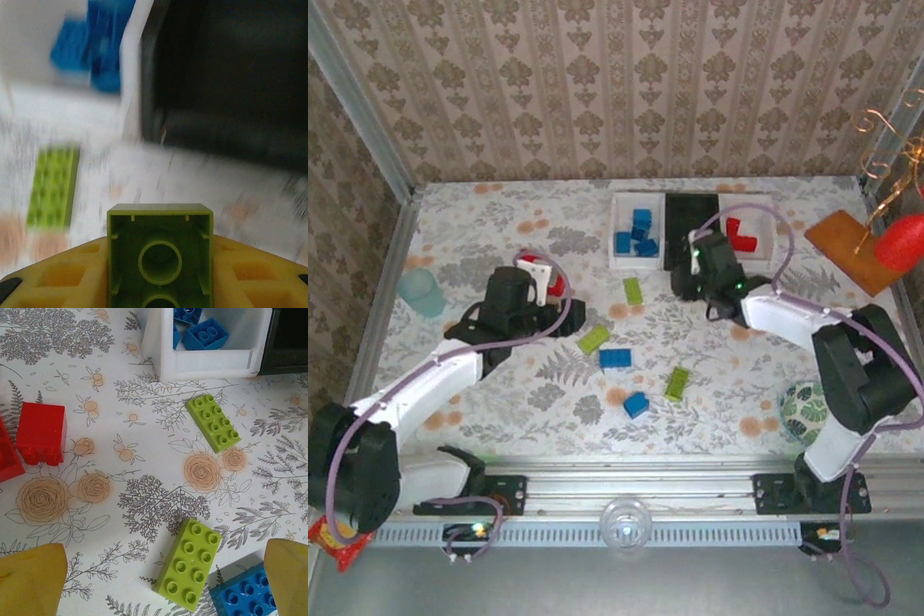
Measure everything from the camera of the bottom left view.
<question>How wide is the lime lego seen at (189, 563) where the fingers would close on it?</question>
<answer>35 millimetres</answer>
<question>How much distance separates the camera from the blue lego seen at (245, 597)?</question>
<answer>198 millimetres</answer>
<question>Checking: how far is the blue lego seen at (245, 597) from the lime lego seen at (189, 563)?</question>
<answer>54 millimetres</answer>
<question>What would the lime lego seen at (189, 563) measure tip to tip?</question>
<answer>63 millimetres</answer>
